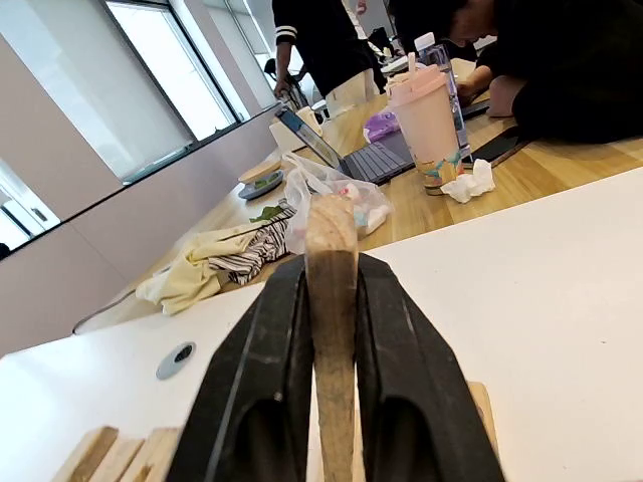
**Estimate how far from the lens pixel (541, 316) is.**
The depth is 24.3 cm.

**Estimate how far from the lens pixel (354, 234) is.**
The depth is 7.8 cm.

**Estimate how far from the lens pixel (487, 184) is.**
The depth is 42.0 cm.

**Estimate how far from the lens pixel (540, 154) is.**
The depth is 44.1 cm.

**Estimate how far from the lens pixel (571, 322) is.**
The depth is 22.8 cm.

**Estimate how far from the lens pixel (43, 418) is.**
The depth is 45.8 cm.

